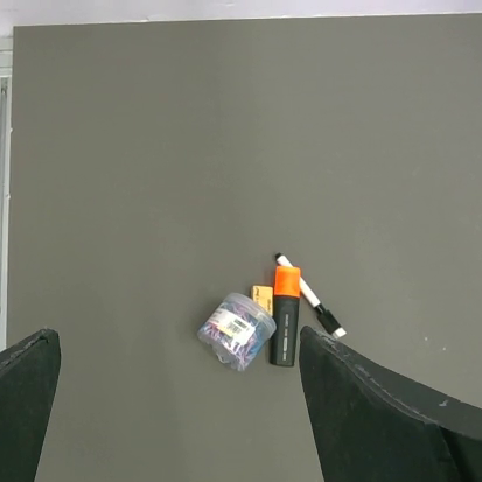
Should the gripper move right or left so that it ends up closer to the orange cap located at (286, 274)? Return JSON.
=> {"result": "right"}
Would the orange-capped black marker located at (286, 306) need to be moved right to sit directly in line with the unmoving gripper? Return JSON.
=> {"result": false}
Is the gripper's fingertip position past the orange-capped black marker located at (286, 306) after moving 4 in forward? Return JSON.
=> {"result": false}
